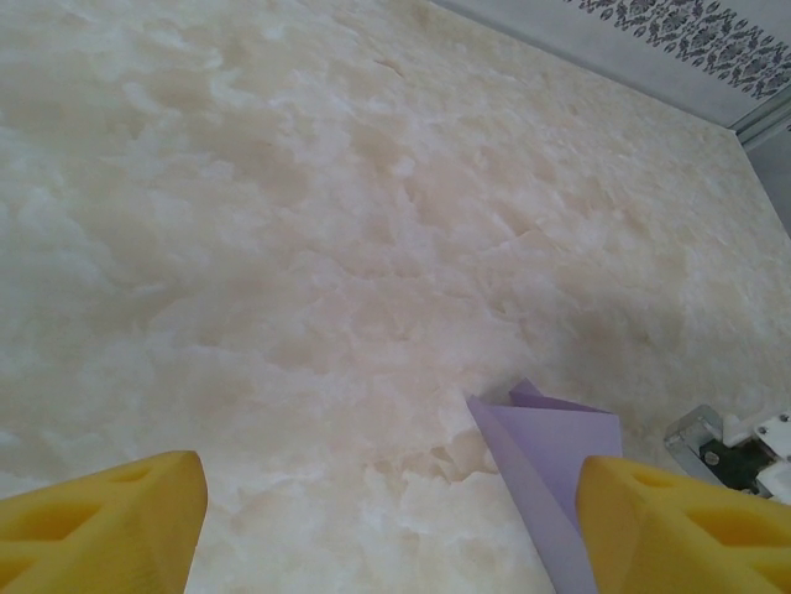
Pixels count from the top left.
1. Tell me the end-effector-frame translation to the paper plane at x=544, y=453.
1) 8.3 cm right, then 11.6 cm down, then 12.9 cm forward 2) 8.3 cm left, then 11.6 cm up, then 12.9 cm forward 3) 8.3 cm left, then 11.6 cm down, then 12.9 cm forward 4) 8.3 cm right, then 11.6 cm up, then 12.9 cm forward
1)
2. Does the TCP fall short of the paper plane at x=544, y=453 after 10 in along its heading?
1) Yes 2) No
2)
